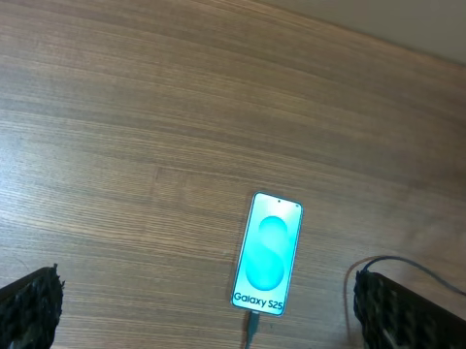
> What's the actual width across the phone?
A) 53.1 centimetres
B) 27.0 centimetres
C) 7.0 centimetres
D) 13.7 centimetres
C) 7.0 centimetres
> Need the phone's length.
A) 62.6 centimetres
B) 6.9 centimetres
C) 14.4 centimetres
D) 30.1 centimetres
C) 14.4 centimetres
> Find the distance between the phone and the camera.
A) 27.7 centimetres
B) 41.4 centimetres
B) 41.4 centimetres
